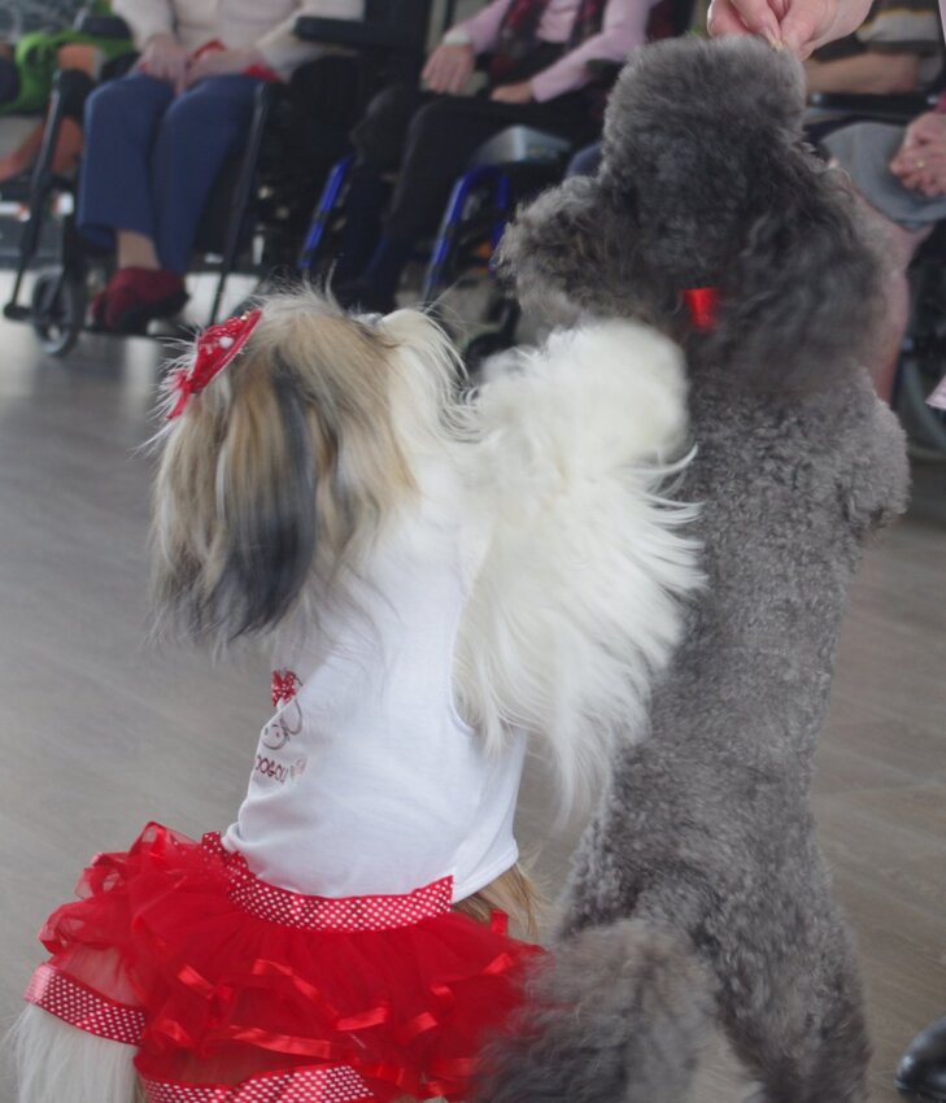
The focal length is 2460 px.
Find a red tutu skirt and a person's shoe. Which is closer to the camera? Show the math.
Red tutu skirt: at (275, 980), depth ~ 130.0 cm
Person's shoe: at (139, 299), depth ~ 435.1 cm
Comparison: 130.0 < 435.1
Answer: red tutu skirt
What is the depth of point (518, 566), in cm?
128.4
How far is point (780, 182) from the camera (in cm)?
123.1
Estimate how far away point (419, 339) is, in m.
1.318
